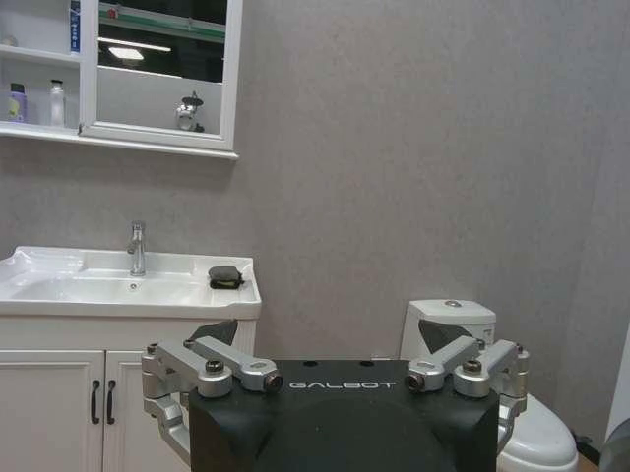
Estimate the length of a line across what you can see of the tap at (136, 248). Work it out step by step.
Real size ≈ 19.2 cm
Opposite edges: (136, 220), (136, 275)
Size in pixels = 275 - 220 = 55 px
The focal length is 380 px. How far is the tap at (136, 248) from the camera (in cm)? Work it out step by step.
Depth = focal length × real size / size in pixels = 380 × 19.2 / 55 = 132.7 cm
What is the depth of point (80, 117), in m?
1.175
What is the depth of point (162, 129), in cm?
126.0
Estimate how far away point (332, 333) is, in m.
1.589
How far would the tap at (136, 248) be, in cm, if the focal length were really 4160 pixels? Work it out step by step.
Depth = focal length × real size / size in pixels = 4160 × 19.2 / 55 = 1452.2 cm
